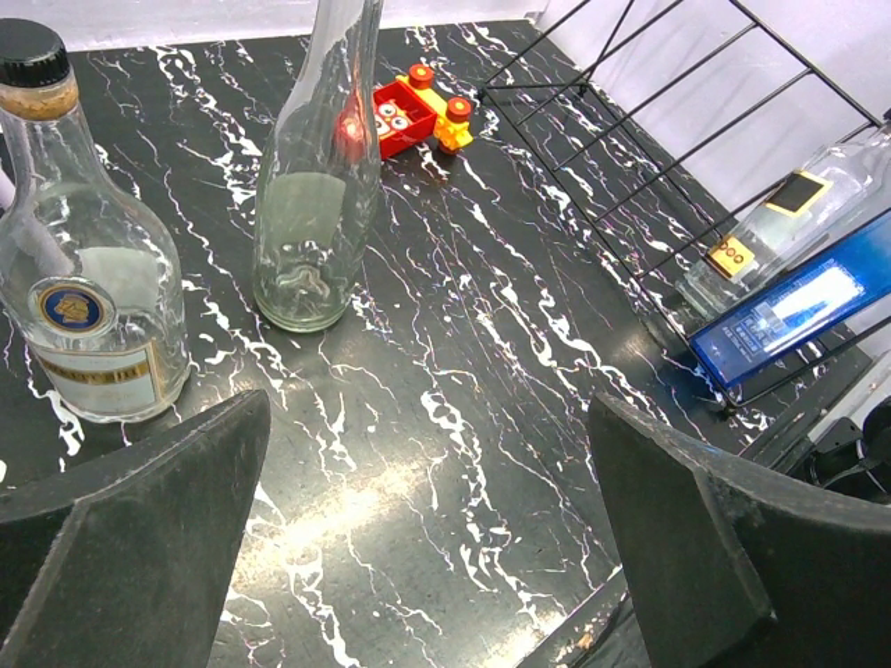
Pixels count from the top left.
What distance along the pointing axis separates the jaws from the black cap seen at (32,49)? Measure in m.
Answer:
About 0.125 m.
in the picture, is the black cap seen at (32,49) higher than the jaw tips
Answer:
Yes.
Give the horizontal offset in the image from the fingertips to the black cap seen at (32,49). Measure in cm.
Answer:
Left by 14.5 cm.
